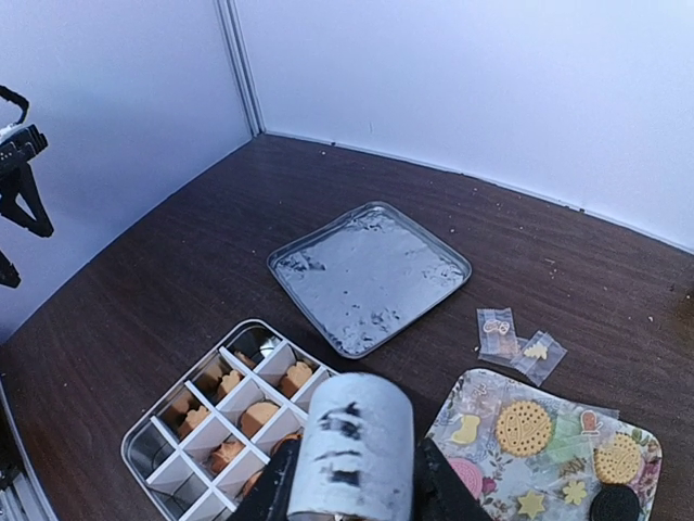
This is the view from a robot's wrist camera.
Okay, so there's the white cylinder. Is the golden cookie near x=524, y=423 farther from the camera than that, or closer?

farther

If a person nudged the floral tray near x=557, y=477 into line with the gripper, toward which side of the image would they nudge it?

left

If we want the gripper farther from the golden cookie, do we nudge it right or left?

left

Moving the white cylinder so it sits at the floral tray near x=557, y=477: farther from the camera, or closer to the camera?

farther

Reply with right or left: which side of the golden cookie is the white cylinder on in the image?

left

